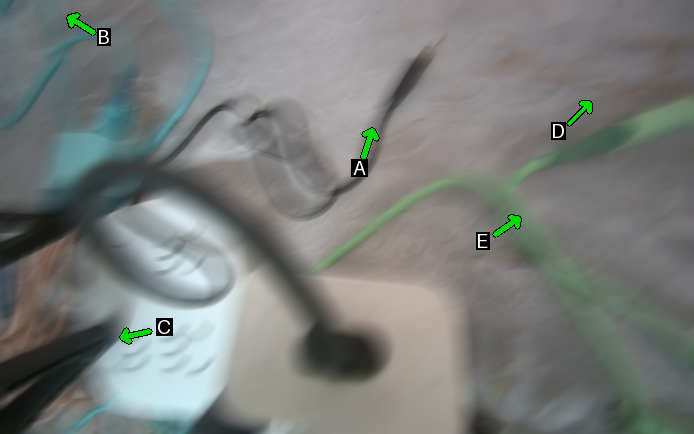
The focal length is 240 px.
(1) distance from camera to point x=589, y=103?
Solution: 97 mm.
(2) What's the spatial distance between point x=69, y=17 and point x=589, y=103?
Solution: 361 mm.
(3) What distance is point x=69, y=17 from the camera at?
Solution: 205 mm.
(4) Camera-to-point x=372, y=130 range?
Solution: 123 mm.
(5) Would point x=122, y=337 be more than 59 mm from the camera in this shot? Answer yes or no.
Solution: Yes.
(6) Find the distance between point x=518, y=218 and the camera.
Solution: 95 mm.
